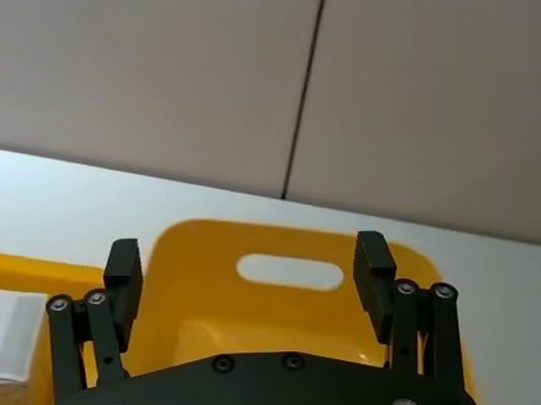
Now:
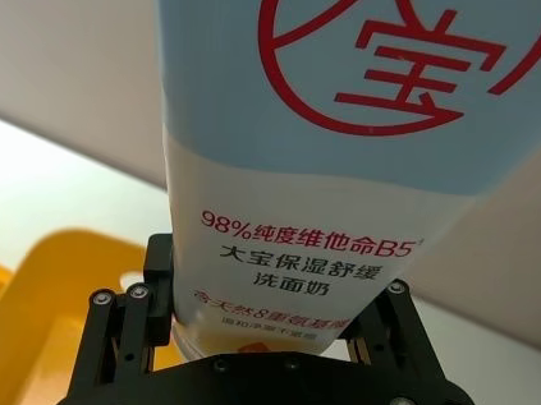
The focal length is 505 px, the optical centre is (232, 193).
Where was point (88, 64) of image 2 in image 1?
[150, 88]
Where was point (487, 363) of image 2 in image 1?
out of view
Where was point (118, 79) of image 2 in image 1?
[180, 95]
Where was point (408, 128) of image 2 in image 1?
moved
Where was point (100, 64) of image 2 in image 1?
[161, 84]
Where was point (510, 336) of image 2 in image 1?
out of view
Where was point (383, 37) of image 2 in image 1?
out of view
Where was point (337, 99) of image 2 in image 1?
out of view
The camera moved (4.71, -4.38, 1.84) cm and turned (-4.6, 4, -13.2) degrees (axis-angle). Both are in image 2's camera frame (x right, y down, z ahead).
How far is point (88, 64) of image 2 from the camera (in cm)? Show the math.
Match in image 1: (150, 88)
Lens distortion: small
Without the rotation = (150, 88) rotated by (4.6, -4, 13.2) degrees = (143, 23)
Disparity in x = 143 − 88 = 55 px
Pixels from centre = 143 − 232 = -89 px
Depth = (focal length × move right − pixels from centre × move ahead) ÷ disparity = (505 × 4.71 − (-89) × 1.84) ÷ 55 = (2378.55 − (-163.76)) ÷ 55 = 2542.31 ÷ 55 = 46.2 cm
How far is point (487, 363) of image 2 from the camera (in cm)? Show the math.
Match in image 1: out of view, so can't triangulate
Depth ≈ 52.7 cm
